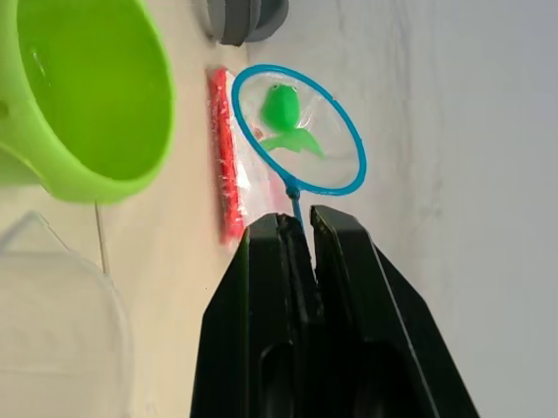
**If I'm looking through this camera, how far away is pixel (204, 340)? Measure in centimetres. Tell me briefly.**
The depth of pixel (204, 340) is 6.2 centimetres.

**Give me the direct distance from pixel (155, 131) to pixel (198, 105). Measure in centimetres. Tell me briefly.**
The segment joining pixel (155, 131) and pixel (198, 105) has a length of 26.7 centimetres.

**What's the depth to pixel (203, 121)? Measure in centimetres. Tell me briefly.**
The distance between the lens and pixel (203, 121) is 45.9 centimetres.

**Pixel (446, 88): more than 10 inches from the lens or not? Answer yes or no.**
yes

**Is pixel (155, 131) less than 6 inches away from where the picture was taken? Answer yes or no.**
no

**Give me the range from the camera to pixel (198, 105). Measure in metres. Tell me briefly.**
The estimated depth of pixel (198, 105) from the camera is 0.457 metres.

